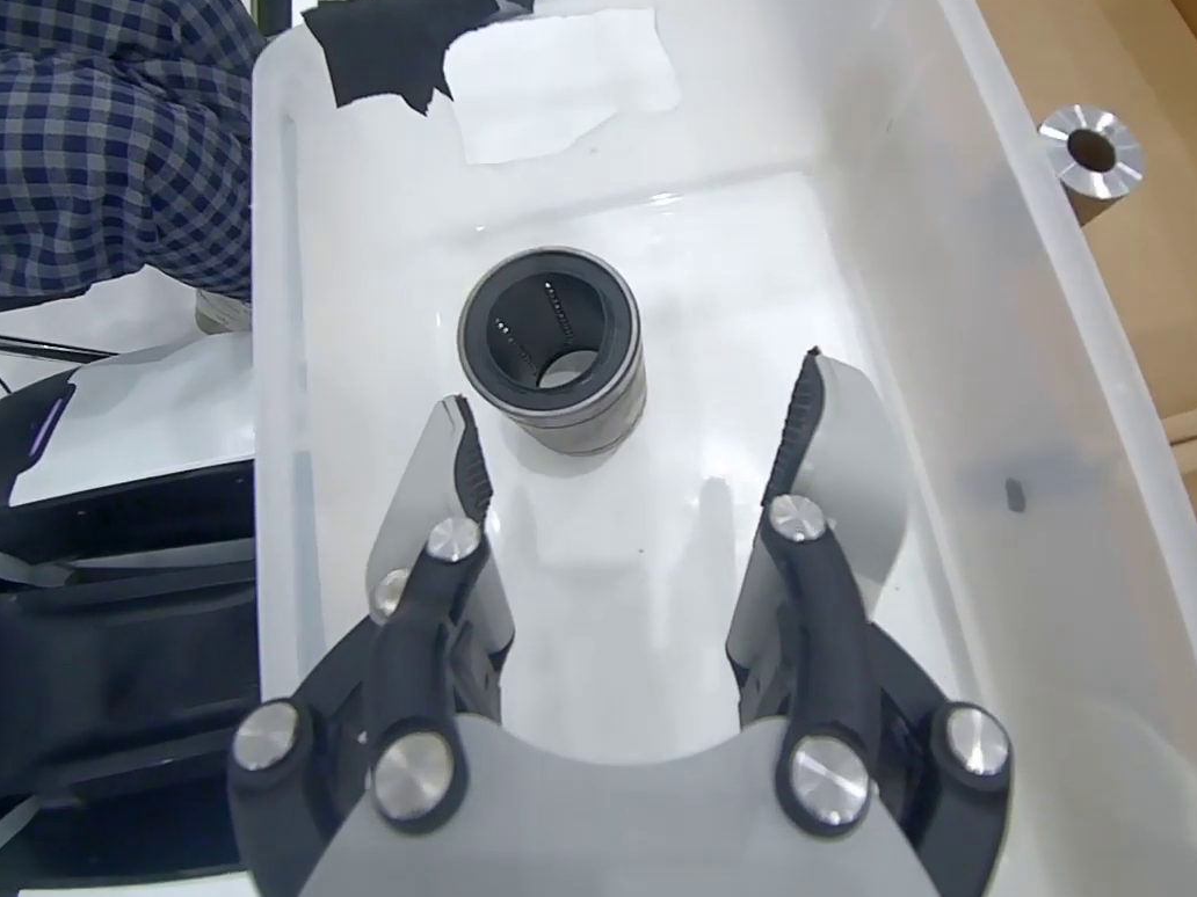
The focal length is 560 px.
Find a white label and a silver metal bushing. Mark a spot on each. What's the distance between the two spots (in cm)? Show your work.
White label: pixel (558, 85), depth ≈ 17.9 cm
Silver metal bushing: pixel (1092, 163), depth ≈ 18.6 cm
Difference in the image plane ≈ 18.9 cm
Depth difference = 18.6 − 17.9 = 0.7 cm
Total distance = √(difference in the image plane² + depth difference²) = √(18.9² + 0.7²) = 18.9 cm
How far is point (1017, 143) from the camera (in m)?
0.132
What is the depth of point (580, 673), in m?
0.198
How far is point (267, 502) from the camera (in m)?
0.118
